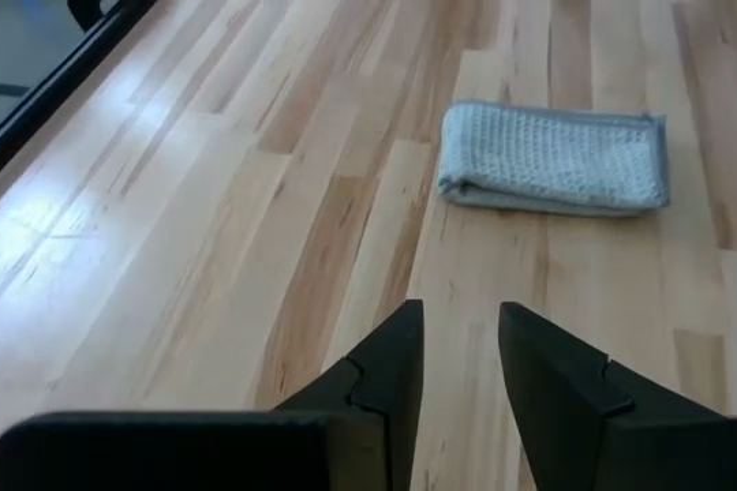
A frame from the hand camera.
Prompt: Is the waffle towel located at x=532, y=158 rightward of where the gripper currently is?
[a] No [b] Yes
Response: b

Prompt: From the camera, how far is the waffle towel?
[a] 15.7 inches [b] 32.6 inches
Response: a

